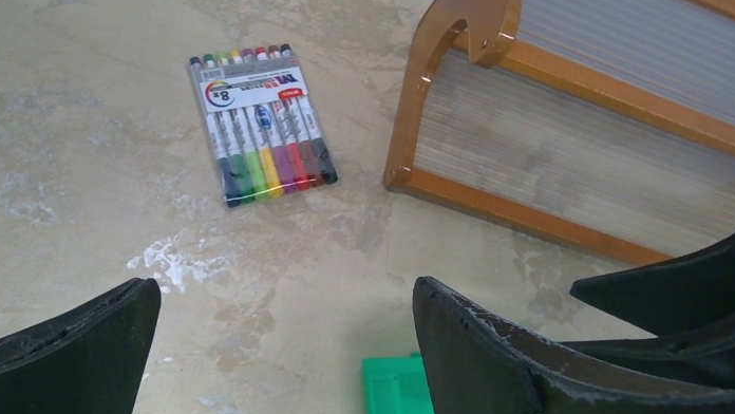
**Question:** Give me the depth of the marker pack.
[A] 15.6 inches
[B] 9.0 inches
**Answer:** [A] 15.6 inches

**Question:** width of the marker pack?
[A] 3.8 inches
[B] 1.8 inches
[C] 5.5 inches
[D] 2.7 inches
**Answer:** [A] 3.8 inches

